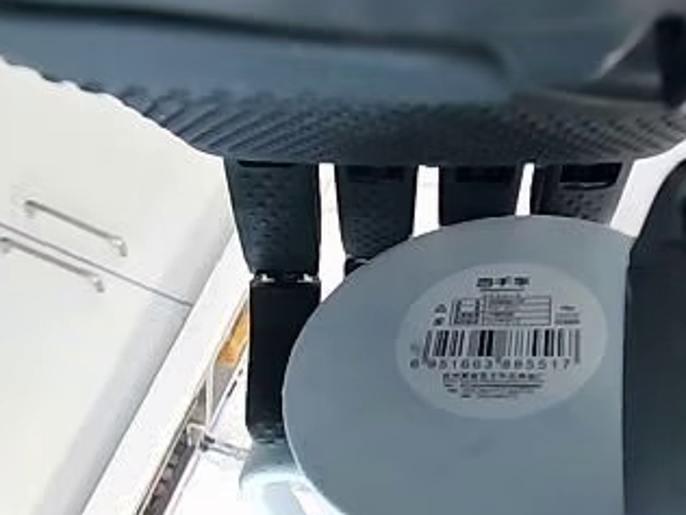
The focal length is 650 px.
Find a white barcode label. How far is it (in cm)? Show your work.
Location: (502, 342)
Edges: (400, 356), (607, 326)
Span in pixels = sqrt((607 - 400)**2 + (356 - 326)**2) = 209 px
Physical span ~ 2.9 cm
Distance = focal length * physical span / span in pixels = 650 * 2.9 / 209 = 9.0 cm
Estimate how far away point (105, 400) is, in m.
0.775
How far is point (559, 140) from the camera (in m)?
0.079
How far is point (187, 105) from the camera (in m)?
0.072
